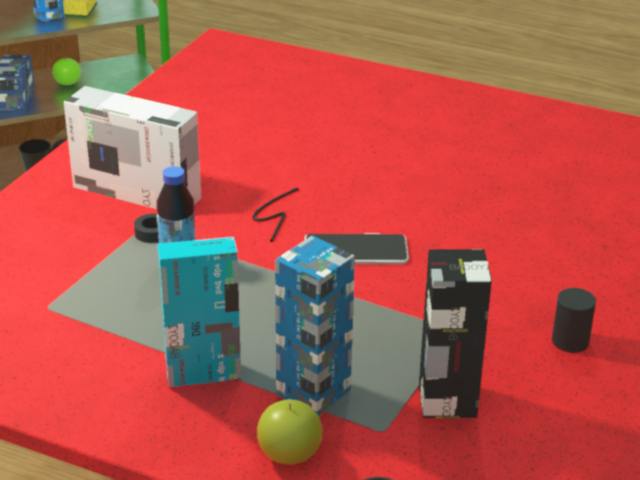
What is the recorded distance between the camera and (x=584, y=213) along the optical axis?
1994mm

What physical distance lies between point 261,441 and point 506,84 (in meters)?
2.740

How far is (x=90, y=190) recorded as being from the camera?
2027mm

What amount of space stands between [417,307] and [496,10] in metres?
2.945

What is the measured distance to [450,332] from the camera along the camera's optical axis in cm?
151.2

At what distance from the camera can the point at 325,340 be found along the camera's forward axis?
153.2 centimetres

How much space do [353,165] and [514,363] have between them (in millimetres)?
554

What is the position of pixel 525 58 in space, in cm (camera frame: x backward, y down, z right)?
(-421.1, -60.3, 68.3)

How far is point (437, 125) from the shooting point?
2.229 meters

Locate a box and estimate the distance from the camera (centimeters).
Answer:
[200, 310], 157.2 centimeters

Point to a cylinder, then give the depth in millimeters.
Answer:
(573, 320), 1672 millimeters

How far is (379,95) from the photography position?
91.40 inches

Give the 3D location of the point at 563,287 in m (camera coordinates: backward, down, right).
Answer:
(-1.827, 0.069, 0.351)

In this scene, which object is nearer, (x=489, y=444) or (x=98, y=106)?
(x=489, y=444)

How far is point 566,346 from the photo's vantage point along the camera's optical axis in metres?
1.698

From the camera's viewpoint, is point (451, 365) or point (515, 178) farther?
point (515, 178)

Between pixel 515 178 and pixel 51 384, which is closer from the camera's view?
pixel 51 384

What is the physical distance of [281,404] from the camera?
59.17 inches

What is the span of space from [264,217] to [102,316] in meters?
0.331
